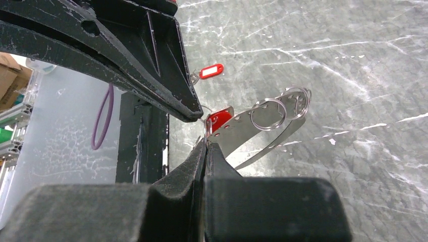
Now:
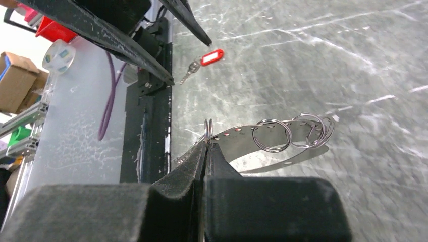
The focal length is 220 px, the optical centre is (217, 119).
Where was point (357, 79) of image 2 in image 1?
[353, 106]
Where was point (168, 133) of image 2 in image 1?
[166, 145]
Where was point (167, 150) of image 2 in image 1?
[165, 163]
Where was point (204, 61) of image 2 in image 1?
[203, 74]
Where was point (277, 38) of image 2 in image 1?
[277, 58]
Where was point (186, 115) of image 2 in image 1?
[184, 128]
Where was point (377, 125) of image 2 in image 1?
[370, 151]
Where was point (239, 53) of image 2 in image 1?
[239, 69]
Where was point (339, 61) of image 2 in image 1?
[336, 86]
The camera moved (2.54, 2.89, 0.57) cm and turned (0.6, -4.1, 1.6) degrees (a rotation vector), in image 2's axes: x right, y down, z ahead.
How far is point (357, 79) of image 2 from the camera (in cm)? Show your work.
Match in image 1: (353, 106)
Lens distortion: small
Without the rotation = (353, 106) rotated by (-0.6, 4.1, -1.6) degrees = (375, 104)
Shift in y = 104 - 79 = 25 px
Pixels from centre = 104 - 119 = -15 px
Depth = (focal length * move down - pixels from centre * move ahead) / shift = (220 * 2.89 - (-15) * 0.57) / 25 = (635.8 - (-8.55)) / 25 = 644.35 / 25 = 25.8 cm
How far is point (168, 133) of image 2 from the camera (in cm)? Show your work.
Match in image 1: (166, 145)
Lens distortion: small
Without the rotation = (166, 145) rotated by (-0.6, 4.1, -1.6) degrees = (183, 148)
Shift in x = 183 - 168 = 15 px
Pixels from centre = 183 - 217 = -34 px
Depth = (focal length * move right - pixels from centre * move ahead) / shift = (220 * 2.54 - (-34) * 0.57) / 15 = (558.8 - (-19.38)) / 15 = 578.18 / 15 = 38.5 cm
